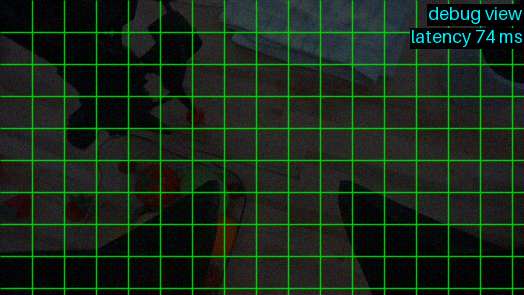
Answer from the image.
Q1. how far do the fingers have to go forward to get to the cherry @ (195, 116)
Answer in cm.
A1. 26.2cm

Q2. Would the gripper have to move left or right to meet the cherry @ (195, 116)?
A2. left

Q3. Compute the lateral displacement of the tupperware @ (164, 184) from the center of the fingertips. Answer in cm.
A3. 12.7cm to the left

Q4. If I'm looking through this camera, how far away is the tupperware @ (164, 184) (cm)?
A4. 32.2cm

